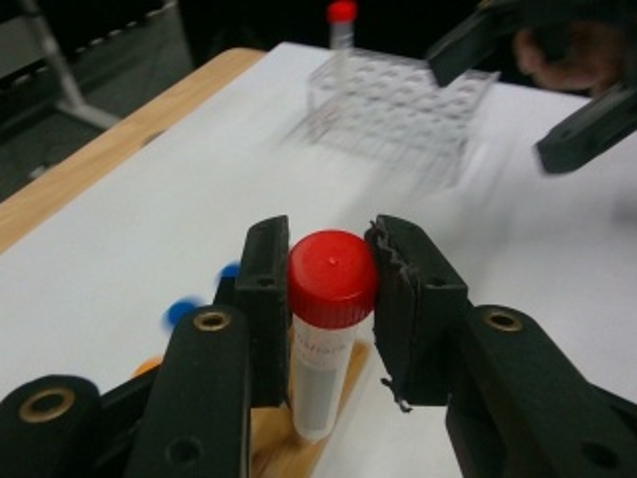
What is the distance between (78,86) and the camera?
185.0 cm

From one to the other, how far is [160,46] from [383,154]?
6.680ft

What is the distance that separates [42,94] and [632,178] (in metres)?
2.130

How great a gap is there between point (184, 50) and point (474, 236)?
2.049 meters

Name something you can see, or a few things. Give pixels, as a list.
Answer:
- clear rack (397, 108)

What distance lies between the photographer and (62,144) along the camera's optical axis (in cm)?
154.4

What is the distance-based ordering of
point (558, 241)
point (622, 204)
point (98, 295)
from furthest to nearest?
point (622, 204)
point (558, 241)
point (98, 295)

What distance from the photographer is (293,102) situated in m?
0.517

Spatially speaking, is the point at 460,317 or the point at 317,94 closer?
the point at 460,317

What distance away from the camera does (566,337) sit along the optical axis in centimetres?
29.8

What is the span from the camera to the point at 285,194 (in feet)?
1.331

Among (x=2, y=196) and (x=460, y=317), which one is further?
(x=2, y=196)

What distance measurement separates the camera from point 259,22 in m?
1.425

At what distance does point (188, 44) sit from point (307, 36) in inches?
18.31

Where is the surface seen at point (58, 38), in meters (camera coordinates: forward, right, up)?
(1.901, -1.194, 0.921)

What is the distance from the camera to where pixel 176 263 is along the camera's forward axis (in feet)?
1.157

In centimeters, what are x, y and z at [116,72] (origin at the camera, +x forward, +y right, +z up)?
(191.7, -92.6, 76.2)

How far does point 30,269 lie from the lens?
0.352 meters
